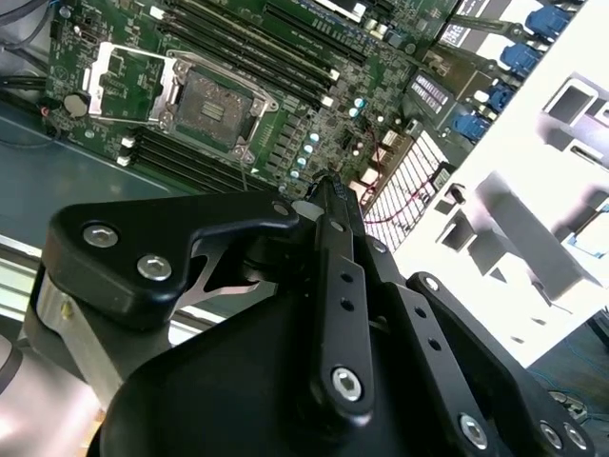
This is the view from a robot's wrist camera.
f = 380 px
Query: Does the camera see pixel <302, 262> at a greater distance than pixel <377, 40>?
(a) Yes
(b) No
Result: (b) No
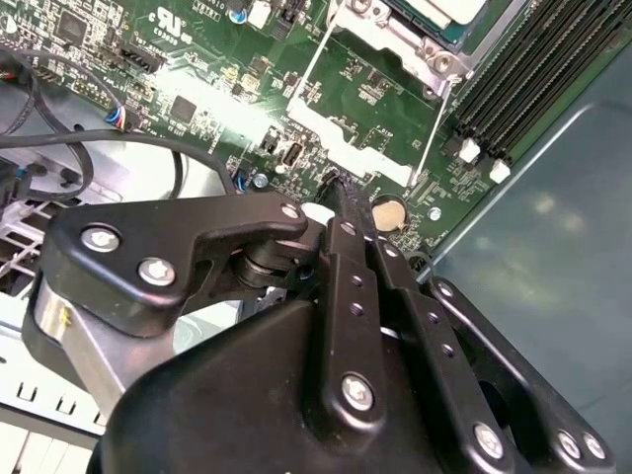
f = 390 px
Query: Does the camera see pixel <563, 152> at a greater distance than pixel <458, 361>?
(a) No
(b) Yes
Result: (b) Yes
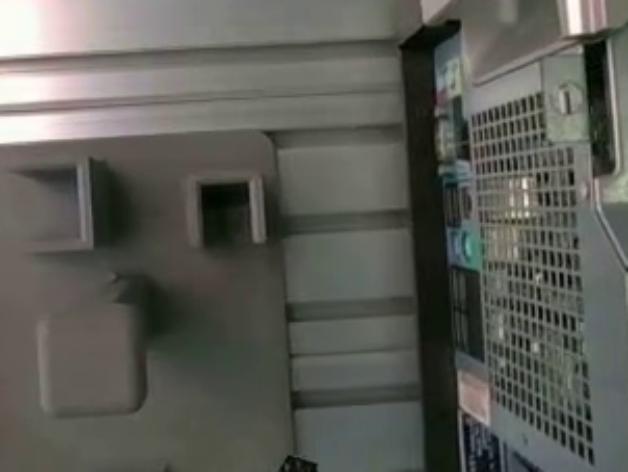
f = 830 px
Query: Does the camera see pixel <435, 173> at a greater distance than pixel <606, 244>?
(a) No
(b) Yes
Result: (b) Yes
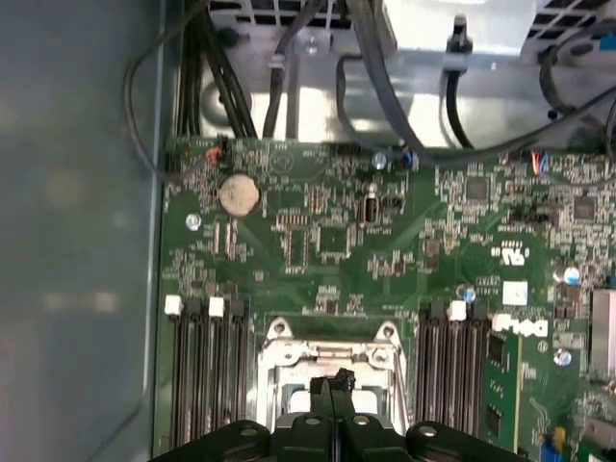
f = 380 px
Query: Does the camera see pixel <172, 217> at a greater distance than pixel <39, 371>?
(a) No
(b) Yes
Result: (b) Yes
